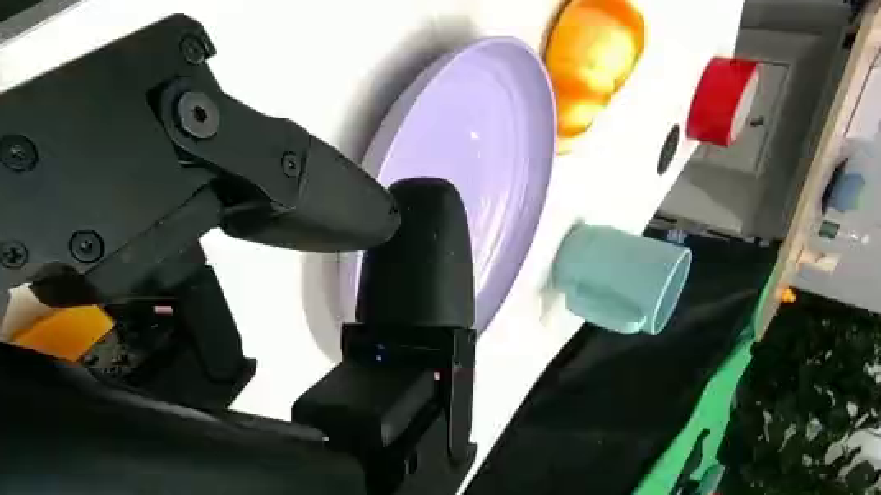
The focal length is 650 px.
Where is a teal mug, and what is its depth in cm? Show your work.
Position in the image: (622, 282)
Endpoints: (555, 264), (678, 297)
Size in the image = sqrt((678 - 555)^2 + (297 - 264)^2) = 127 px
True size: about 11.2 cm
Distance from the camera = focal length * true size / size in the image = 650 * 11.2 / 127 = 57.3 cm
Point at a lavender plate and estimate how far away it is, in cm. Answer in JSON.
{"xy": [475, 122], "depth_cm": 36.0}
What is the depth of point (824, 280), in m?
2.297
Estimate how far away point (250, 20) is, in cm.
22.5
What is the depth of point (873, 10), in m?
1.570
